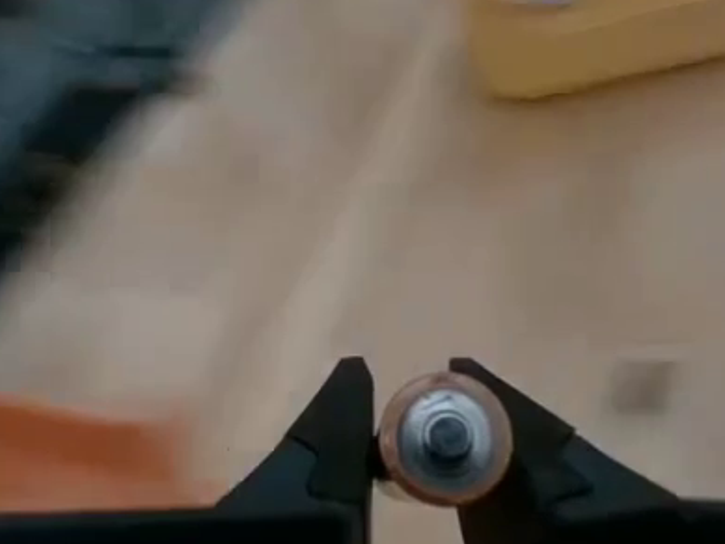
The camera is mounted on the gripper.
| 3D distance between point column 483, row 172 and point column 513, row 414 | 30 cm |
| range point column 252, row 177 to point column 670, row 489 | 30 cm |
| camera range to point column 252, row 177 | 41 cm |
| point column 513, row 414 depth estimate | 8 cm |
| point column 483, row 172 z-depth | 36 cm |
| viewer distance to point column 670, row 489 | 23 cm |
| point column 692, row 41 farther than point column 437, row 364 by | 7 cm |
